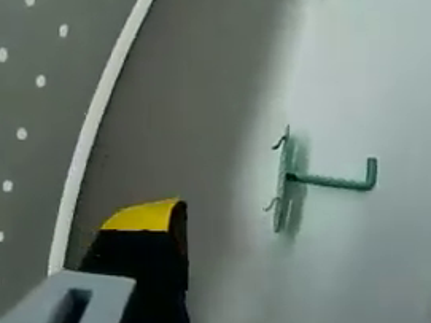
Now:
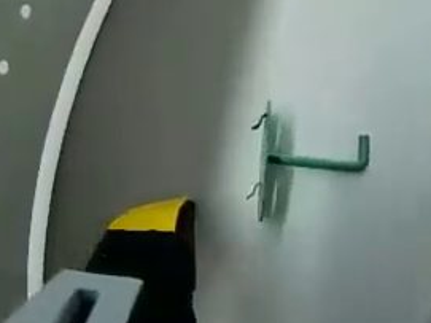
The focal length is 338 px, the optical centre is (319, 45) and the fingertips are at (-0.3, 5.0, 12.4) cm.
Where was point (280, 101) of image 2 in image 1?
[298, 124]
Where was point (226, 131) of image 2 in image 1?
[247, 150]
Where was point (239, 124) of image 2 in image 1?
[259, 145]
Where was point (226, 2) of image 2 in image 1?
[249, 33]
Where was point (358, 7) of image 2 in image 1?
[372, 39]
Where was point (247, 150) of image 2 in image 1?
[265, 168]
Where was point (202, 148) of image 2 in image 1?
[224, 165]
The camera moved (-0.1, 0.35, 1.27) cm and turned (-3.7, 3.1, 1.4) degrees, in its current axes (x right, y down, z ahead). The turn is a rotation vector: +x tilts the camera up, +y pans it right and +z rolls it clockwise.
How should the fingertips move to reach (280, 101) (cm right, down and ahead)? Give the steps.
Match in image 1: (298, 124)
Lens distortion: small
Without the rotation = (298, 124) rotated by (3.7, -3.1, -1.4) degrees = (282, 102)
Shift in x = 282 - 280 = 2 px, too small to triangulate
Estimated depth ≈ 13.9 cm
Right of the camera = (x - centre x) × depth / focal length = (280 - 319) × 13.9 / 338 = -1.6 cm
Down from the camera = (y - centre y) × depth / focal length = (101 - 45) × 13.9 / 338 = 2.3 cm
Offset = (right, down, depth) - fingertips = (-1.6, 2.3, 13.9) - (-0.3, 5.0, 12.4) = (-1.3, -2.7, 1.5) cm
Between the fingers? no
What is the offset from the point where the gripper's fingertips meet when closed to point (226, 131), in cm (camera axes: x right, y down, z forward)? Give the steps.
Match in image 1: (247, 150)
Lens distortion: small
Without the rotation = (247, 150) rotated by (3.7, -3.1, -1.4) degrees = (231, 130)
Shift in x = 231 - 226 = 5 px, too small to triangulate
Estimated depth ≈ 13.4 cm
Right of the camera ≈ -3.9 cm
Down from the camera ≈ 3.6 cm
Offset = (right, down, depth) - fingertips = (-3.9, 3.6, 13.4) - (-0.3, 5.0, 12.4) = (-3.6, -1.4, 1.0) cm
Between the fingers? maybe
